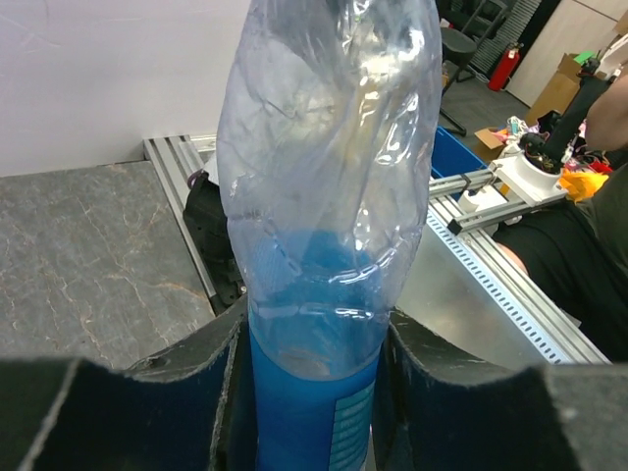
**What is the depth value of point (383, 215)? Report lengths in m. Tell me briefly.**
Point (383, 215) sits 0.087 metres from the camera.

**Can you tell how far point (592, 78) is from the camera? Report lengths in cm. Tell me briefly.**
Point (592, 78) has a depth from the camera of 83.1 centimetres.

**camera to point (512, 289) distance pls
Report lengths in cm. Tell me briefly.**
From the lens, point (512, 289) is about 74.4 centimetres away.

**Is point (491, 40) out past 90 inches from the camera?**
yes

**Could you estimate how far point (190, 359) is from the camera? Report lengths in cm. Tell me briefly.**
In this image, the depth of point (190, 359) is roughly 7.3 centimetres.

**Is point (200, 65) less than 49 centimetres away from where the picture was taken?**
no

